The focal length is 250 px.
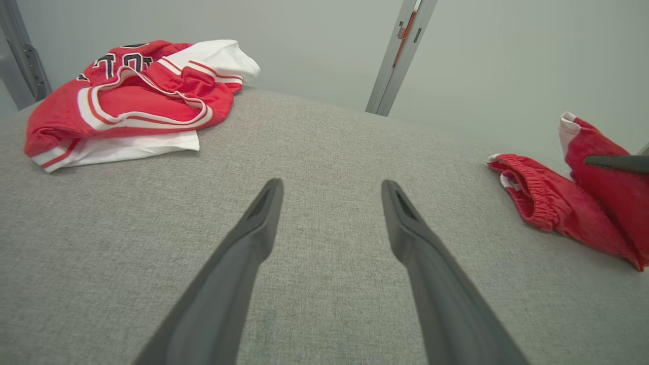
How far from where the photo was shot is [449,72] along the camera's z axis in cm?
69.2

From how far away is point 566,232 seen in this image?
10.69 inches

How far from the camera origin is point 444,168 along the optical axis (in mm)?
330

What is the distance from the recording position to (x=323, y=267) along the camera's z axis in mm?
185

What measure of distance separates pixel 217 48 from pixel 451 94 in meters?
0.65

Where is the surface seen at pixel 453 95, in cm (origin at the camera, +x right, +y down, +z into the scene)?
(38.5, -23.6, 73.3)

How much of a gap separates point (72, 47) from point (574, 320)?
44.37 inches

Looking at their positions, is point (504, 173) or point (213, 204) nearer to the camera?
point (213, 204)

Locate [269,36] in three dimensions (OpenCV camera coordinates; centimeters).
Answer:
(-14.1, -36.0, 64.0)

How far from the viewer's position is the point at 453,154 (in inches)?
14.71

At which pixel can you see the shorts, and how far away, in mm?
(552, 208), 258 mm

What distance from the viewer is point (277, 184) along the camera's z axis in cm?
9.9

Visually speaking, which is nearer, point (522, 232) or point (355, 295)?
point (355, 295)

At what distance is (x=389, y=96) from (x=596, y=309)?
639 millimetres

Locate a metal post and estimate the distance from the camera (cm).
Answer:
(400, 50), 66.3 cm

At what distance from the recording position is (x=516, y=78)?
27.51 inches

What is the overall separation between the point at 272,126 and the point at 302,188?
115 mm

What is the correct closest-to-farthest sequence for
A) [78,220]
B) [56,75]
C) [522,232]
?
[78,220] < [522,232] < [56,75]

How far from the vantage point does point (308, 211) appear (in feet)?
0.72
